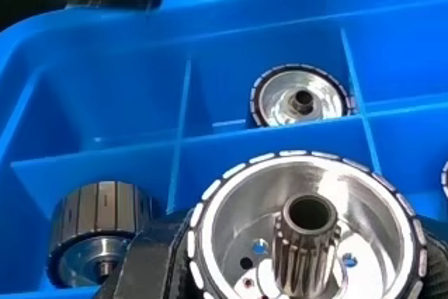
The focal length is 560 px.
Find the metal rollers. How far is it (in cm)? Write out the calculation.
Position in the image: (302, 267)
Endpoints: (191, 275), (423, 275)
Apparent size = 423 - 191 = 232 px
True size: about 3.2 cm
Depth = focal length * true size / apparent size = 560 * 3.2 / 232 = 7.7 cm
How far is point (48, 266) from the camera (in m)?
0.140
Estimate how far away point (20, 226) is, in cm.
15.4
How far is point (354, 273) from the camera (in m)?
0.079
